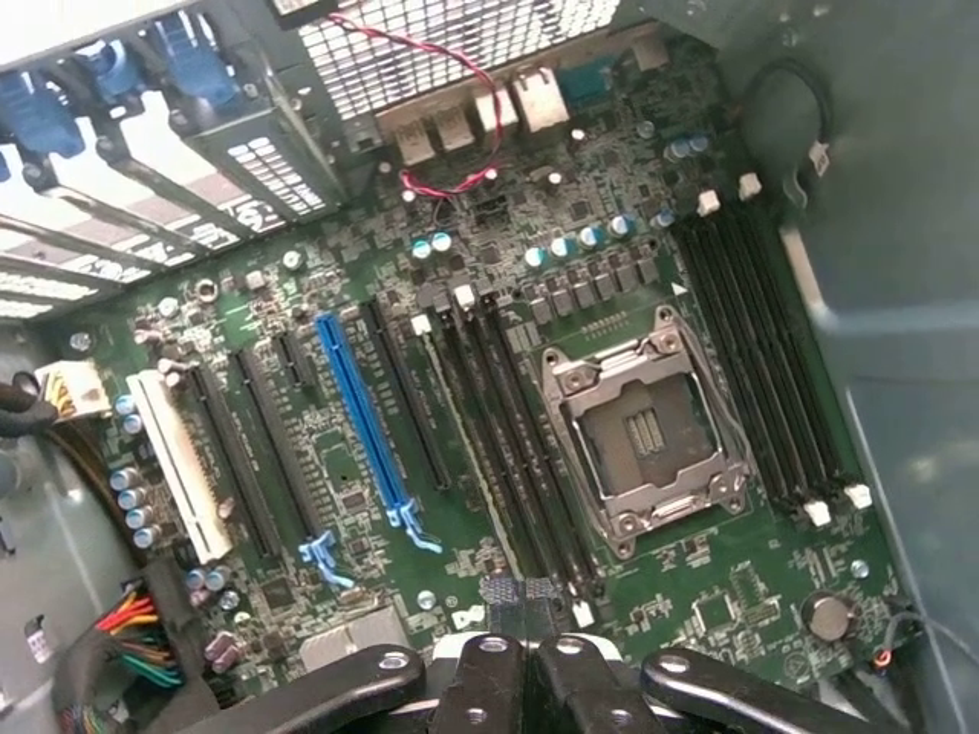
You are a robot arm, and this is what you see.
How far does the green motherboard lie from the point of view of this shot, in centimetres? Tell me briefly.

Measured from the camera, the green motherboard is 26.4cm away.

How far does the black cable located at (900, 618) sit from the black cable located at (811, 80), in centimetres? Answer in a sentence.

Between the black cable located at (811, 80) and the black cable located at (900, 618), the distance is 23.9cm.

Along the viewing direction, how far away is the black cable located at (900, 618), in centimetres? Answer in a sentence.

The image puts the black cable located at (900, 618) at a depth of 27.5cm.

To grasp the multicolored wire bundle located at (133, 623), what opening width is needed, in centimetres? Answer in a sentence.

A grasp on the multicolored wire bundle located at (133, 623) requires a jaw opening of about 1.8cm.

